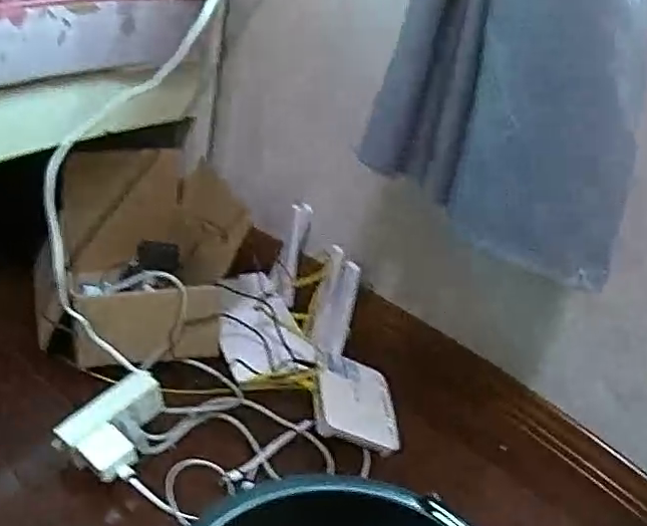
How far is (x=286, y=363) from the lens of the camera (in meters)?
0.830

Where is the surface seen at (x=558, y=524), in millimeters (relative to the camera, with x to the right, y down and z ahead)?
(330, 321, 727)

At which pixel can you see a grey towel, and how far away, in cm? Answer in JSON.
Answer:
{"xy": [524, 24], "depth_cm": 54.7}

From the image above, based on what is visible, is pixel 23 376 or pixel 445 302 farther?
pixel 445 302

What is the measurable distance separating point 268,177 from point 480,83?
1.608 ft

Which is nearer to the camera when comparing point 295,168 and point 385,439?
point 385,439

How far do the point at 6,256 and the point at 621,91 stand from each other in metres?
0.966

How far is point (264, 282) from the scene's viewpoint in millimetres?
977

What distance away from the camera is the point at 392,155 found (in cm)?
67.6

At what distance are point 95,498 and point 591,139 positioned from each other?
0.632 metres

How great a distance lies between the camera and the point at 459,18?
0.605m

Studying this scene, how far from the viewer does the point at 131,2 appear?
2.540 feet

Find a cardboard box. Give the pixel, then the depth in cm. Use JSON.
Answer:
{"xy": [132, 315], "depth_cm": 76.2}

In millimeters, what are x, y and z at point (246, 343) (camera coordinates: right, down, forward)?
(-108, 113, 848)

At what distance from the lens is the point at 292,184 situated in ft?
3.246

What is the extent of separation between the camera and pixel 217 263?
2.760ft

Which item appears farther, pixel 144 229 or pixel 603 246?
pixel 144 229

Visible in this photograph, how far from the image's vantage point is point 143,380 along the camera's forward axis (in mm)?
686

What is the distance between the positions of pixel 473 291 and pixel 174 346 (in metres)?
0.426
